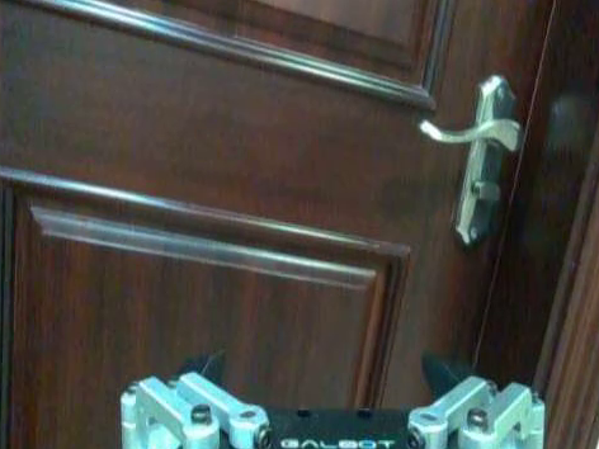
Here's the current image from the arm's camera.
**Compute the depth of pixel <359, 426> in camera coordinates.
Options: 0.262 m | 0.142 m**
0.142 m

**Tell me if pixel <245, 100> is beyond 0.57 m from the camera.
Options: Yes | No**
No

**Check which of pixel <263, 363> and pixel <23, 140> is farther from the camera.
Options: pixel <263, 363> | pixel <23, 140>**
pixel <263, 363>

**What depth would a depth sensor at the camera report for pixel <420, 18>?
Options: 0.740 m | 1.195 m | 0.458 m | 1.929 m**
0.458 m

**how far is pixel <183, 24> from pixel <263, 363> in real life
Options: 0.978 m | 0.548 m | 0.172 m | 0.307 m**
0.307 m

